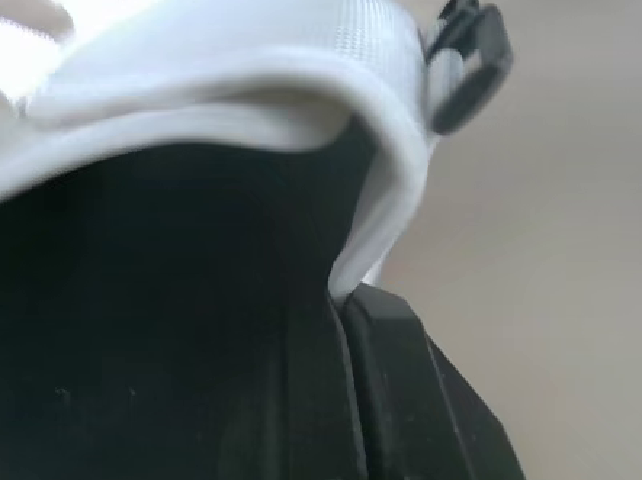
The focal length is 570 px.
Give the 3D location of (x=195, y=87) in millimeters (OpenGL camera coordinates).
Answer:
(-16, 20, -74)

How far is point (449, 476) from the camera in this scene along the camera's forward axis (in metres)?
0.055

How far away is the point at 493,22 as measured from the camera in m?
0.092

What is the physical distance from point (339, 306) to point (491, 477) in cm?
3.0

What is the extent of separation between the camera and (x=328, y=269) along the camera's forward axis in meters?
0.080

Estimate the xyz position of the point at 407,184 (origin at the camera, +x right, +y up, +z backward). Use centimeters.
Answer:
(1.1, 0.7, -7.3)

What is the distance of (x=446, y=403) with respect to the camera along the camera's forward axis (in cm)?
6.3

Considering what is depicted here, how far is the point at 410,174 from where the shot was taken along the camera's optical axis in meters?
0.073

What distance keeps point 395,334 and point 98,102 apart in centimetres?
5.1

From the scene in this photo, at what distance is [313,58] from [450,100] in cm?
2.3

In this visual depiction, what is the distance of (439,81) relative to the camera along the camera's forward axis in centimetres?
8.5

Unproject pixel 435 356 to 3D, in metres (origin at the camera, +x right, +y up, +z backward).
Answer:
(0.014, -0.014, -0.069)

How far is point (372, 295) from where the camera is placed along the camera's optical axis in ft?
0.262

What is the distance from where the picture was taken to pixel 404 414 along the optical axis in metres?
0.061

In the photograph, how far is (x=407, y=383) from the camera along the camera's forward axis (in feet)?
0.210

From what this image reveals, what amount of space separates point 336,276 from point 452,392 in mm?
23
